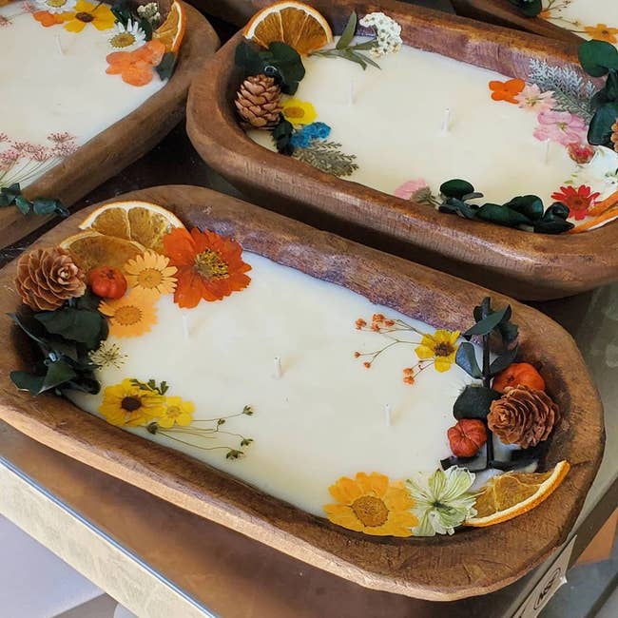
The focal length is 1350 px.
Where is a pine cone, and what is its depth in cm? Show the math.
Pixel: (523, 416)
Endpoints: (487, 420), (558, 413)
Size in the image = sqrt((558 - 487)^2 + (420 - 413)^2) = 71 px
True size ≈ 3.3 cm
Distance = focal length * true size / size in the image = 1350 * 3.3 / 71 = 62.7 cm
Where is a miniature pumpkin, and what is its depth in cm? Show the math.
Pixel: (518, 377)
Endpoints: (493, 379), (541, 376)
Size in the image = sqrt((541 - 493)^2 + (379 - 376)^2) = 48 px
True size ≈ 2.3 cm
Distance = focal length * true size / size in the image = 1350 * 2.3 / 48 = 64.7 cm
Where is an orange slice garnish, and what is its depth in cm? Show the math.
Pixel: (514, 494)
Endpoints: (464, 522), (569, 467)
Size in the image = sqrt((569 - 464)^2 + (522 - 467)^2) = 119 px
True size ≈ 5.2 cm
Distance = focal length * true size / size in the image = 1350 * 5.2 / 119 = 59.0 cm
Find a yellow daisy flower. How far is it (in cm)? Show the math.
Pixel: (372, 506)
Endpoints: (331, 494), (417, 520)
Size in the image = sqrt((417 - 331)^2 + (520 - 494)^2) = 90 px
True size ≈ 4.1 cm
Distance = focal length * true size / size in the image = 1350 * 4.1 / 90 = 61.5 cm
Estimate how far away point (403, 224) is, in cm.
69.7
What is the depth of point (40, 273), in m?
0.667
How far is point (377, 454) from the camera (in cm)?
63.6
